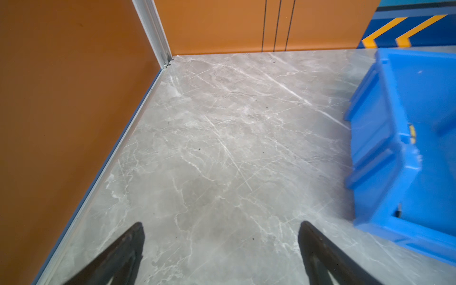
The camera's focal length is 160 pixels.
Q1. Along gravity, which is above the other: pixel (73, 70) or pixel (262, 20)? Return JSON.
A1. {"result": "pixel (73, 70)"}

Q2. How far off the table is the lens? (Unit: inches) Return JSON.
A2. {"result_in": 10.2}

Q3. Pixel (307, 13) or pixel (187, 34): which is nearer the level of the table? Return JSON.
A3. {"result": "pixel (187, 34)"}

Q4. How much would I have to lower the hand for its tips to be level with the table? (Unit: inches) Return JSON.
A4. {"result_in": 6.0}

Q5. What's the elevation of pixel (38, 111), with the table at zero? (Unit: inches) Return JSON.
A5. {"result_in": 4.4}

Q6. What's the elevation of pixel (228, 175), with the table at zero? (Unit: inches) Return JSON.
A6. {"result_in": 0.0}

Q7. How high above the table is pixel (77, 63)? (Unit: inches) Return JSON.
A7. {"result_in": 4.9}

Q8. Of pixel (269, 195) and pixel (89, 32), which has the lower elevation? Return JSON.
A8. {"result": "pixel (269, 195)"}

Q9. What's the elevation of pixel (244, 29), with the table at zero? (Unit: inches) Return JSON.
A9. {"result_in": 1.9}

